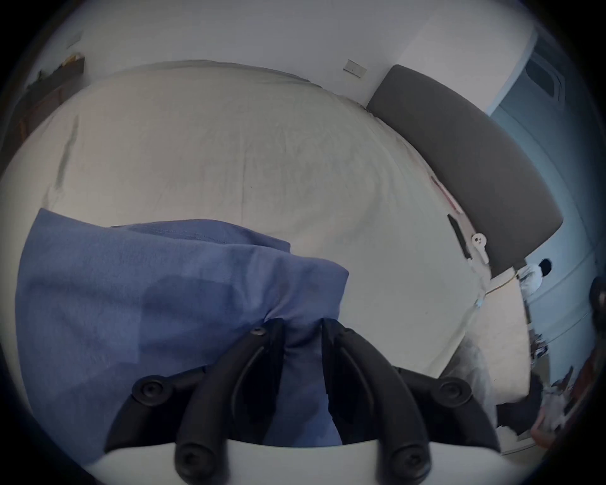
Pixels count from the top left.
Q1. distance camera the spot at [238, 310]
A rough figure will do.
A1. Approx. 105 millimeters.

Q2. distance camera the spot at [378, 100]
A rough figure will do.
A2. Approx. 1015 millimeters.

Q3. distance camera the spot at [319, 232]
A rough figure will do.
A3. Approx. 200 millimeters.

Q4. distance camera the spot at [337, 120]
A rough figure will do.
A4. Approx. 502 millimeters.

Q5. distance camera the spot at [392, 107]
A rough figure will do.
A5. Approx. 927 millimeters.

Q6. distance camera the spot at [218, 294]
A rough figure will do.
A6. Approx. 104 millimeters.

Q7. Checking: how far is the spot at [293, 150] from my camera right now? A rough figure will do.
A7. Approx. 276 millimeters.

